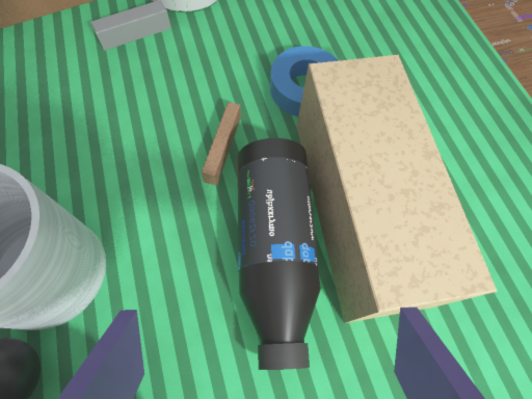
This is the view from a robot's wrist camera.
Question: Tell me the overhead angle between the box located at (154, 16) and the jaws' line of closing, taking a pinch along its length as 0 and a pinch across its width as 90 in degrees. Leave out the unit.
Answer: 28

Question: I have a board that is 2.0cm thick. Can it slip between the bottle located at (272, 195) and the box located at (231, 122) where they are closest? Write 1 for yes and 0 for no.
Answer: 0

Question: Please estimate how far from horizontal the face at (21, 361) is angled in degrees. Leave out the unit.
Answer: 65

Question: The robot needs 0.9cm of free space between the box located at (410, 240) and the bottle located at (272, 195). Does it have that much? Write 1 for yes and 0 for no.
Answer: 0

